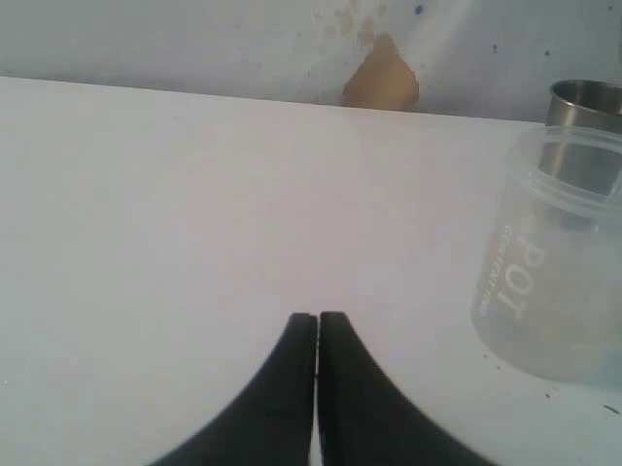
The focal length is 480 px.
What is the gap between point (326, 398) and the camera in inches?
3.80

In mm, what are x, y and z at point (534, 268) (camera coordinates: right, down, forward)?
(129, 33, 277)

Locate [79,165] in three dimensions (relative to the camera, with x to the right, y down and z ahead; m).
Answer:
(-0.241, -0.048, 0.505)

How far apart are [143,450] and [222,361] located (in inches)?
2.64

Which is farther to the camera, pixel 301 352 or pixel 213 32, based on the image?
pixel 213 32

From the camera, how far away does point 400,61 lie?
2.253 ft

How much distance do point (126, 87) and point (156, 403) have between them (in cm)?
55.4

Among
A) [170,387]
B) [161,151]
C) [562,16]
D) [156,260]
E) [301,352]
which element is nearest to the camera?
[301,352]

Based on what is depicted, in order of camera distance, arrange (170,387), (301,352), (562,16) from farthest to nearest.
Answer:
1. (562,16)
2. (170,387)
3. (301,352)

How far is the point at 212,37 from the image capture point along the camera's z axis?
2.240 ft

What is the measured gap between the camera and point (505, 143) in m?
0.62

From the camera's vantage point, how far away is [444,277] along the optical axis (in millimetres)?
388

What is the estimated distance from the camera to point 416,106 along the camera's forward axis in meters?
0.72

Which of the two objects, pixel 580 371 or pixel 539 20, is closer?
pixel 580 371

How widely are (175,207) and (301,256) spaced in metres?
0.14

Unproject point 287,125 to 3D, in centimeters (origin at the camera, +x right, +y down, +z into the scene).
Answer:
(-2.9, -11.4, 63.2)

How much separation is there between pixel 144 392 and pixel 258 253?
14.6cm

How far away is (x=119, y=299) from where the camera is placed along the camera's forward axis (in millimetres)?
345

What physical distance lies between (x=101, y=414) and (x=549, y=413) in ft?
0.85

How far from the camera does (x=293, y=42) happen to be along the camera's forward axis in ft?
2.23

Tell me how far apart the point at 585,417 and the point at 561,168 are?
157 mm

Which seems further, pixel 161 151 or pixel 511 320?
pixel 161 151

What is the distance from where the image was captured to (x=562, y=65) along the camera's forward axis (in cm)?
67.6
